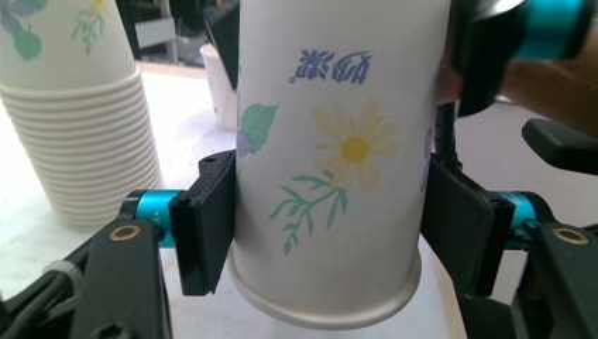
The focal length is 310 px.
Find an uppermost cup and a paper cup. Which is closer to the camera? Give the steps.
Uppermost cup: pixel (65, 48), depth ≈ 15.0 cm
Paper cup: pixel (339, 86), depth ≈ 6.8 cm
Compare the depths: 6.8 < 15.0
Closer: paper cup
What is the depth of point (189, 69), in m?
0.518
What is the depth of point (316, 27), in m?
0.064
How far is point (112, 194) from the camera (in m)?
0.195
